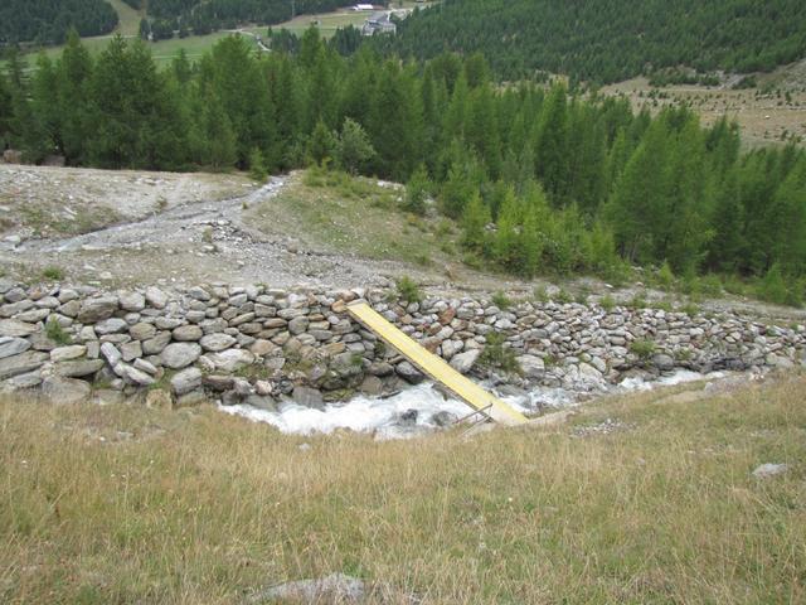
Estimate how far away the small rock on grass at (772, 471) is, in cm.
509.2
